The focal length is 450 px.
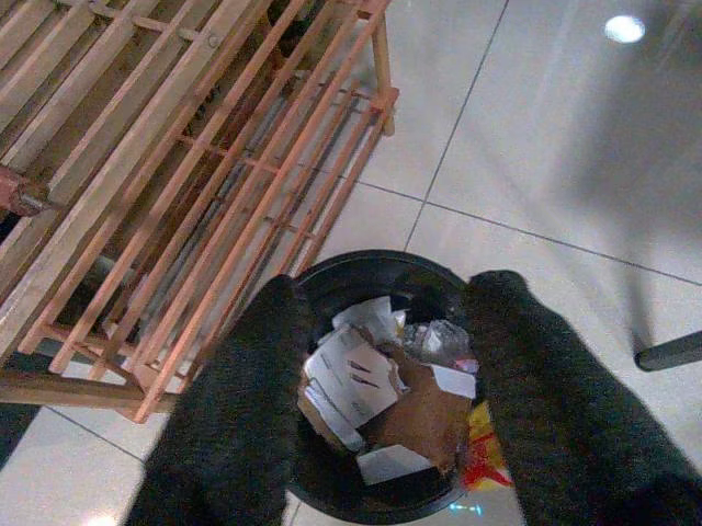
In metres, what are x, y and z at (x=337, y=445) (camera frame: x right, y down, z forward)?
(-0.018, 0.196, 0.479)

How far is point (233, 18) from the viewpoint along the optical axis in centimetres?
29.1

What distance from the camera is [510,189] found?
70.9cm

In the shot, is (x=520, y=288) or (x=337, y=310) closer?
(x=520, y=288)

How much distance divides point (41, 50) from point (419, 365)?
0.40 m

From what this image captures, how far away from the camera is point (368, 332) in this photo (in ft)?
1.66

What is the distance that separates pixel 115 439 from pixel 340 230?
1.479ft

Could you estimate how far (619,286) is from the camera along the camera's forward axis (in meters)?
0.66

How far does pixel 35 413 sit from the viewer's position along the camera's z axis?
662mm

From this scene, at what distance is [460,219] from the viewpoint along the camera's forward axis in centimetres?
71.9

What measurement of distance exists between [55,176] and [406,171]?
1.826 feet

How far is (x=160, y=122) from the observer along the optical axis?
10.77 inches

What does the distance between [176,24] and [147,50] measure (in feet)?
0.11

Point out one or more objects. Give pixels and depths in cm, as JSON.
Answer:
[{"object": "rubbish bin", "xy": [328, 281], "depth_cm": 49.8}, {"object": "red-yellow wrapper", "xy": [483, 454], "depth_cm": 38.5}]

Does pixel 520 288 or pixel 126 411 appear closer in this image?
pixel 520 288

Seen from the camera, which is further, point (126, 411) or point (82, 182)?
point (126, 411)

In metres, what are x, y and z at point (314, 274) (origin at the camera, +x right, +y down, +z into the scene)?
(-0.044, 0.013, 0.486)

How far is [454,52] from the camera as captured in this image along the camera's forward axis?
78.8 cm
